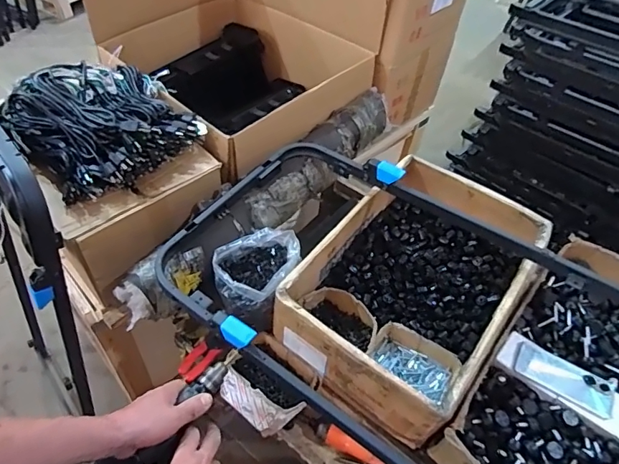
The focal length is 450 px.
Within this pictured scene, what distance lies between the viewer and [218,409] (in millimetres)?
1537

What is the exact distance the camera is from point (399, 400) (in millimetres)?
779

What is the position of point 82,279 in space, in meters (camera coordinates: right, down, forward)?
(-0.577, 0.120, 1.104)

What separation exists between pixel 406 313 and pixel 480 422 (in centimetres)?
24.9

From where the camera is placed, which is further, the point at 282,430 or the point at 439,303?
the point at 439,303

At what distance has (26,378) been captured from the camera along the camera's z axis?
1.564 metres

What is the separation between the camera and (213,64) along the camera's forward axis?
139.6 cm

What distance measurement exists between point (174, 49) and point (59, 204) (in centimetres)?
83.1

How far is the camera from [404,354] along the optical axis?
0.936 meters

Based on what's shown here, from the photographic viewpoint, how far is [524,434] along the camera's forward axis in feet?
2.760

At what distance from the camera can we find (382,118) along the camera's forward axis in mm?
1289

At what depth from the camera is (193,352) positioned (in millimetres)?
935

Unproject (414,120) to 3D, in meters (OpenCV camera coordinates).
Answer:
(0.357, -0.386, 1.597)

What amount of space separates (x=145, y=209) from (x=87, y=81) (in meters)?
0.382

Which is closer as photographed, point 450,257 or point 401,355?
point 401,355

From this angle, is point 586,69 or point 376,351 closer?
point 376,351

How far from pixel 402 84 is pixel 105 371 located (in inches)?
54.37

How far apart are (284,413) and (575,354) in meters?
0.624

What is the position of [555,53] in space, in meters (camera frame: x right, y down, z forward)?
(0.777, -0.570, 1.519)

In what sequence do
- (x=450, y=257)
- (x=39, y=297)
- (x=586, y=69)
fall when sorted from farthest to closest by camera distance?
1. (x=586, y=69)
2. (x=450, y=257)
3. (x=39, y=297)

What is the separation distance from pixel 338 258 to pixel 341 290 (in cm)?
9.4

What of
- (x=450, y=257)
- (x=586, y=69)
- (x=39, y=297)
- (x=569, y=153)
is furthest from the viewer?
(x=569, y=153)

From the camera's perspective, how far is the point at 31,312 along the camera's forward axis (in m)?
1.619
